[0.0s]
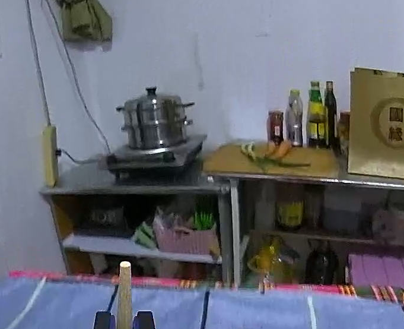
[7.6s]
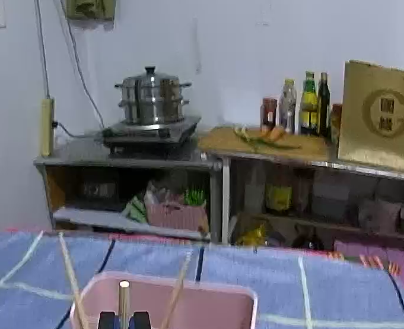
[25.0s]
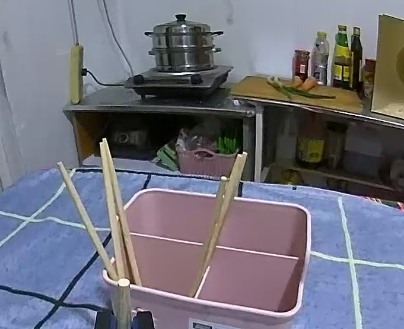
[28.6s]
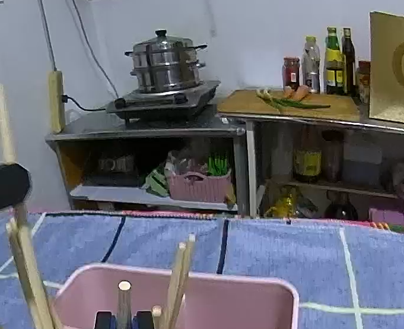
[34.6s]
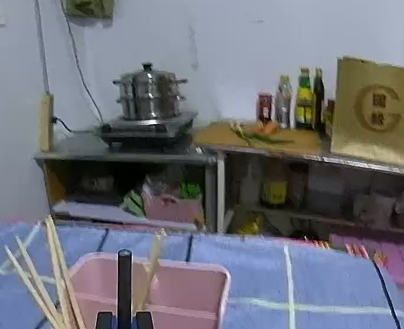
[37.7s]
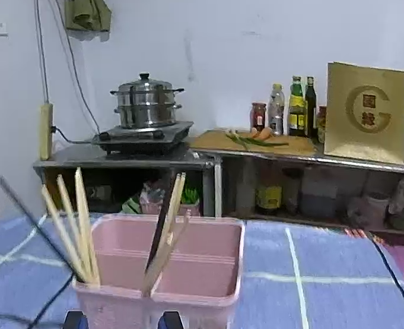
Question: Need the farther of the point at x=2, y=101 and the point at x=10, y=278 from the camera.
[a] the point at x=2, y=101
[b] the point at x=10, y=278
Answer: a

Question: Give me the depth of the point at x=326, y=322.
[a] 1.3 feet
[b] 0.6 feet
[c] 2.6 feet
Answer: a

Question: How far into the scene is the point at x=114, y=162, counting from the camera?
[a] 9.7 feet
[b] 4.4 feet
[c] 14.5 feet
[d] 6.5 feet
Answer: b

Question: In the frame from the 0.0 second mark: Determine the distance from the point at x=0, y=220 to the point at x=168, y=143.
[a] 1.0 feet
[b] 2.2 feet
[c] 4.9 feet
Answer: b

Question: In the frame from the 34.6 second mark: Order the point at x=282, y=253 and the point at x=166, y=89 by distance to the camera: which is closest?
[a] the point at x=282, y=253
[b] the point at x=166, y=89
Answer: a

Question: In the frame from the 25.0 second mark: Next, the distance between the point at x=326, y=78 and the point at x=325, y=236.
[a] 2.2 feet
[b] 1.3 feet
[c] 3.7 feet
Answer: c

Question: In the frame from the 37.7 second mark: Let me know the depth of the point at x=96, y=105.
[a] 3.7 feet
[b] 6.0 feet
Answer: b

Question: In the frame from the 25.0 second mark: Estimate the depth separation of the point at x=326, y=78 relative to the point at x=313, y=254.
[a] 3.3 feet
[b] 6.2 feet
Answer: a

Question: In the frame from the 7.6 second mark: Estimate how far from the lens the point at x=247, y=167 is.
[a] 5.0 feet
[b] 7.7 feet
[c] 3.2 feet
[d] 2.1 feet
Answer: a

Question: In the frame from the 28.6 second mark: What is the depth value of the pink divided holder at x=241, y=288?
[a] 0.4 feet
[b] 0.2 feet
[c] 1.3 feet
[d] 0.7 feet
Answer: d

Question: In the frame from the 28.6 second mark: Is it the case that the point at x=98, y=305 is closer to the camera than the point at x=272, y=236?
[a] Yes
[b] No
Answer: a

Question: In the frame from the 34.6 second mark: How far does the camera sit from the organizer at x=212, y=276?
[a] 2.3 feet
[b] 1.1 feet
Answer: b

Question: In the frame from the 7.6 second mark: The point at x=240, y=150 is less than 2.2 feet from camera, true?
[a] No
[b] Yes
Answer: a

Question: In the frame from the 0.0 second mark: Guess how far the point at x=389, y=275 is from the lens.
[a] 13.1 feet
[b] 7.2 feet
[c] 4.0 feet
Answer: c

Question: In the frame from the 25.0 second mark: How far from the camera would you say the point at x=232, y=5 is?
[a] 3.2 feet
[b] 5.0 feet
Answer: b

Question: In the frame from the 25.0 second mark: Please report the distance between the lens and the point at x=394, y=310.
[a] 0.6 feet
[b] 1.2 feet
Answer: b

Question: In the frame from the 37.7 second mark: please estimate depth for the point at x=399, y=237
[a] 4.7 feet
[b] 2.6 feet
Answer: a

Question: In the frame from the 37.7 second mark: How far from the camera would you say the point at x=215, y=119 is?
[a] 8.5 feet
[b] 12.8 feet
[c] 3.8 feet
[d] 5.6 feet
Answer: d

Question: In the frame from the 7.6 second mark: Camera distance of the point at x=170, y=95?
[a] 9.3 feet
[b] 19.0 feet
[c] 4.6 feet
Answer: c

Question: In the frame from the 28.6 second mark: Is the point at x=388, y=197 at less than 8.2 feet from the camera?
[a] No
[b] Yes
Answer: b

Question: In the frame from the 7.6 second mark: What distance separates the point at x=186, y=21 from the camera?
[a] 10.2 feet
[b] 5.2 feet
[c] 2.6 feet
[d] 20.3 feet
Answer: b

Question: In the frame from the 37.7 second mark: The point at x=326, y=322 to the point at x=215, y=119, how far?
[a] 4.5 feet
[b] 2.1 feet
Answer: a

